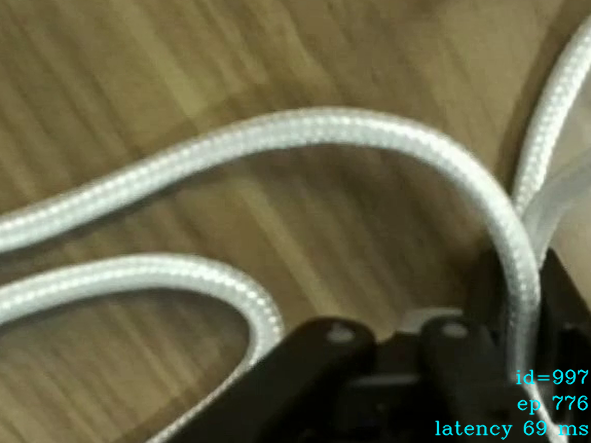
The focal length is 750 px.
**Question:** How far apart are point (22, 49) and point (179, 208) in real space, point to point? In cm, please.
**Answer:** Roughly 4.1 centimetres.

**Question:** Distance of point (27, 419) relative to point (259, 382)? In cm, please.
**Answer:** I get 7.7 centimetres.

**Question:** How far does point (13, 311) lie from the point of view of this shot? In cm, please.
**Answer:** Its depth is about 15.8 centimetres.

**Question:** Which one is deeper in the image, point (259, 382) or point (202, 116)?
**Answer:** Point (202, 116) is further.

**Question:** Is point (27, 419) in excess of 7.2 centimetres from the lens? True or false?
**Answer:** true

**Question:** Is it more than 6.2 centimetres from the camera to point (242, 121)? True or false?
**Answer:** true

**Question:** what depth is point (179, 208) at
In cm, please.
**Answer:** Estimated at 15.6 centimetres.

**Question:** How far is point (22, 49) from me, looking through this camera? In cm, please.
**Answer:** It's about 14.4 centimetres away.

